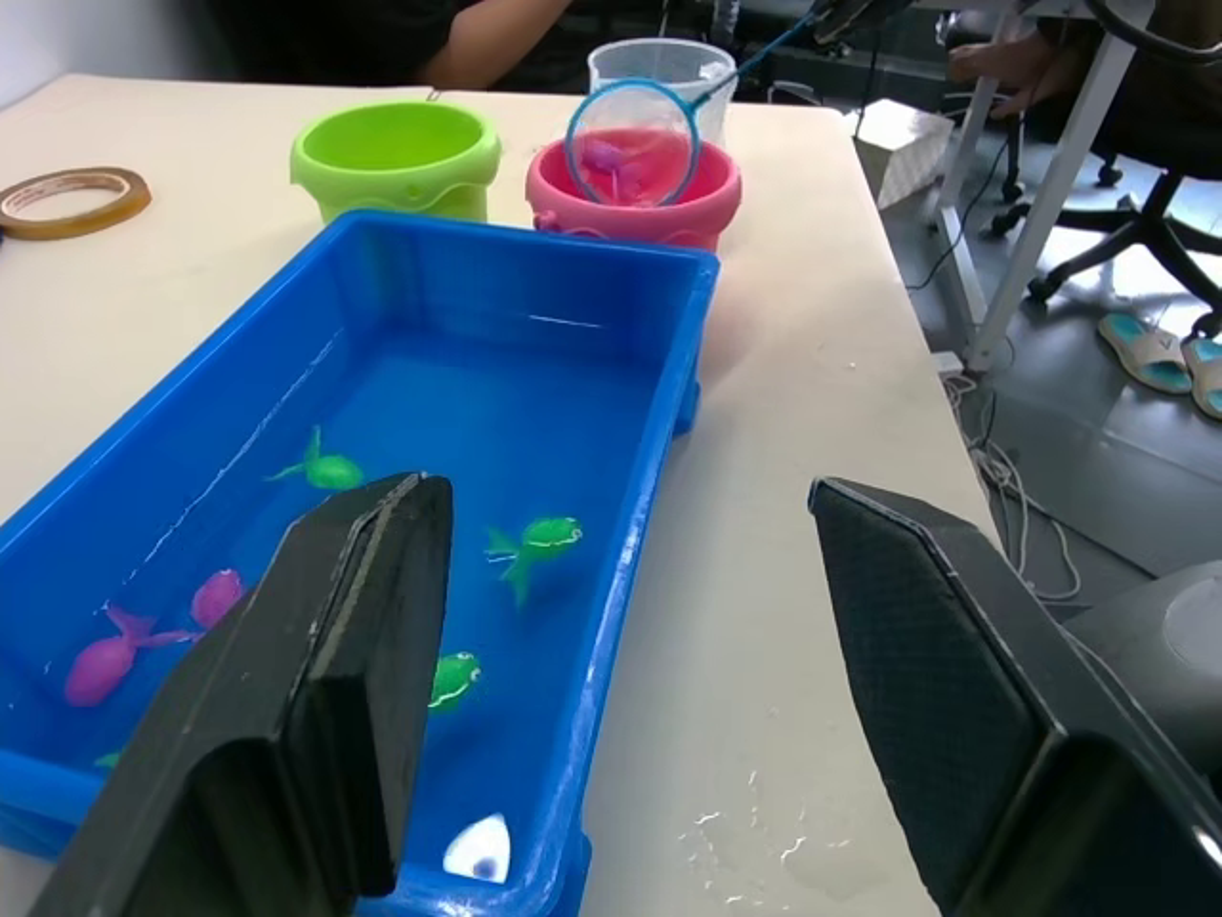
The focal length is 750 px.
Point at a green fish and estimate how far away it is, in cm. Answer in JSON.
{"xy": [548, 535], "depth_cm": 29.6}
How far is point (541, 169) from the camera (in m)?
0.392
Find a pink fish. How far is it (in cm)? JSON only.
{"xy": [214, 591], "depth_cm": 28.2}
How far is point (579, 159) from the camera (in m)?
0.419
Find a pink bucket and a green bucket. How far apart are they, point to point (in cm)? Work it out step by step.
Pink bucket: pixel (694, 224), depth: about 37.3 cm
Green bucket: pixel (392, 134), depth: about 45.0 cm
Difference in the image plane: about 18.9 cm
Depth difference = 45.0 - 37.3 = 7.7 cm
Total distance = sqrt(difference in the image plane^2 + depth difference^2) = sqrt(18.9^2 + 7.7^2) = 20.4 cm
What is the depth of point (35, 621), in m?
0.228
